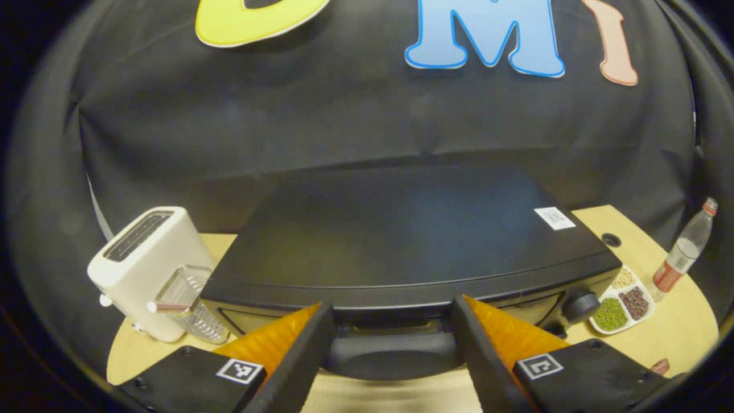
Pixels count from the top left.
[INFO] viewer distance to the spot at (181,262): 13.2 inches
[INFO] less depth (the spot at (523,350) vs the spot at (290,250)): The spot at (523,350)
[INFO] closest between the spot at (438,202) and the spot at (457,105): The spot at (438,202)
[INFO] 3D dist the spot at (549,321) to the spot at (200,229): 29.0 inches
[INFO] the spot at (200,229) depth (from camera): 22.9 inches
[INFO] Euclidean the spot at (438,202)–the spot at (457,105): 10.4 inches
